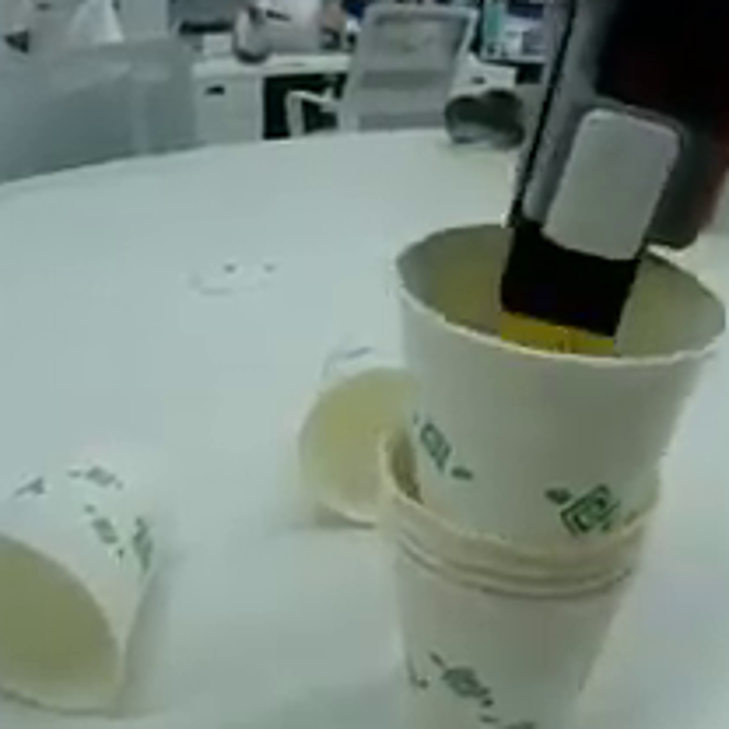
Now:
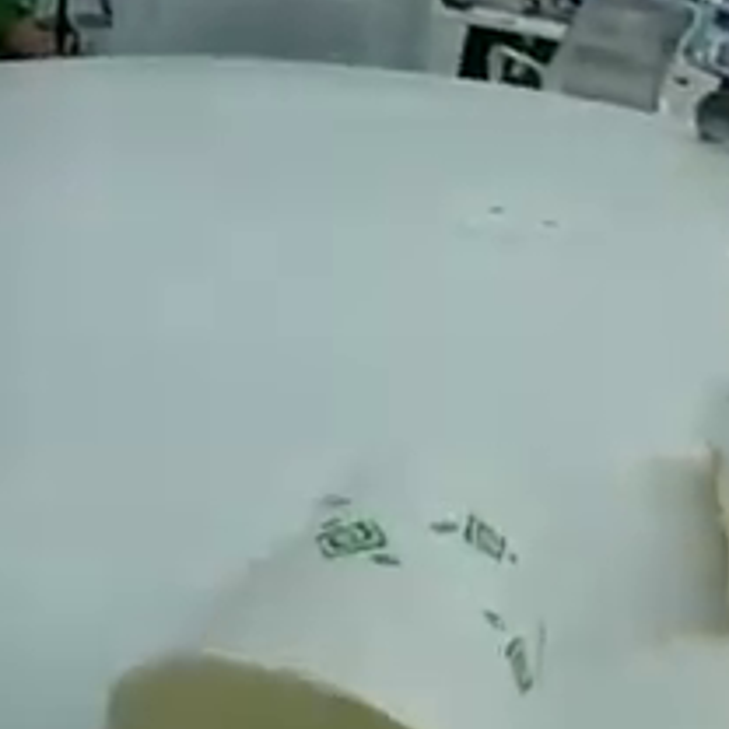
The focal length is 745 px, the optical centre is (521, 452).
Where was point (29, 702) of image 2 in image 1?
out of view
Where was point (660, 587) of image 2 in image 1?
[290, 502]
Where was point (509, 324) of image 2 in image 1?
[218, 353]
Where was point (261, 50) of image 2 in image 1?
[55, 163]
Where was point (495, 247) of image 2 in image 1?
[221, 296]
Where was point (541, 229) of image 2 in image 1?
[264, 271]
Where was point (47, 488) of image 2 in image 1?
out of view
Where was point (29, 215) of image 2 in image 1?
out of view
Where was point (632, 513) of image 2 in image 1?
[280, 461]
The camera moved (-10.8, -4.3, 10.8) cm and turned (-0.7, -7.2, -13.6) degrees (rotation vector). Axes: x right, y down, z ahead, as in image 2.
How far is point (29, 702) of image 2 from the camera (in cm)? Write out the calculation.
Same point in image 1: out of view, so can't triangulate
Depth ≈ 13.8 cm
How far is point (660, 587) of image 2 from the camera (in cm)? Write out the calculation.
Same point in image 1: (290, 502)
Lens distortion: too large to triangulate
Depth ≈ 22.4 cm
